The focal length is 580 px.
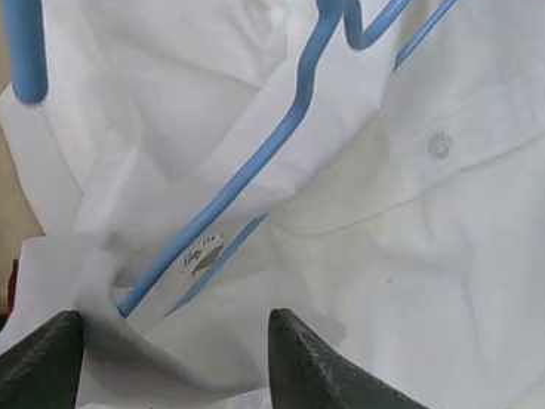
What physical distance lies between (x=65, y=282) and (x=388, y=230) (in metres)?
0.155

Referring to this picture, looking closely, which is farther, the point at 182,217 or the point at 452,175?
the point at 452,175

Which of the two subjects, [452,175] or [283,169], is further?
[452,175]

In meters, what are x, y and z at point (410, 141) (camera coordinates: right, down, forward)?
(0.060, -0.027, 0.261)

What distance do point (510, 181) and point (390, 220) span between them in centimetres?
5.8

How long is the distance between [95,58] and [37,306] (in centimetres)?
15.1

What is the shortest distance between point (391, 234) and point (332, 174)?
0.122 ft

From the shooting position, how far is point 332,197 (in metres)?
0.261

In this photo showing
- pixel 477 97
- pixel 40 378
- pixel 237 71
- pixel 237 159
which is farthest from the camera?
pixel 477 97

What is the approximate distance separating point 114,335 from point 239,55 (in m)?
0.137

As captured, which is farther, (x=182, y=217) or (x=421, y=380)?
(x=421, y=380)

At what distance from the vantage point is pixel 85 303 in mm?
144

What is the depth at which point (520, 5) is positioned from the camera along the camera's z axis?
0.927ft

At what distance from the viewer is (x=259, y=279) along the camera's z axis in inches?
9.54

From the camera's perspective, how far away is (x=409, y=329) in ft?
0.824

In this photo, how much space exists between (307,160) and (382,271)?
0.085 metres

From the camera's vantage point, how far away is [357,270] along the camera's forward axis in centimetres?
25.5

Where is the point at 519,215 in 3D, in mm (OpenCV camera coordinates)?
(109, 5, 270)

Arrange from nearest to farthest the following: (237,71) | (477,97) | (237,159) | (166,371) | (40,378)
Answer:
(40,378) < (166,371) < (237,159) < (237,71) < (477,97)

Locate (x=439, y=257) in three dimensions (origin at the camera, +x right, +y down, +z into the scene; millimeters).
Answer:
(72, 23, 261)

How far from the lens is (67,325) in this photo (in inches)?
5.00

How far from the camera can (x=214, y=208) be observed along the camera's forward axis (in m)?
0.178

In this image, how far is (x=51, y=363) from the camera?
0.109 m
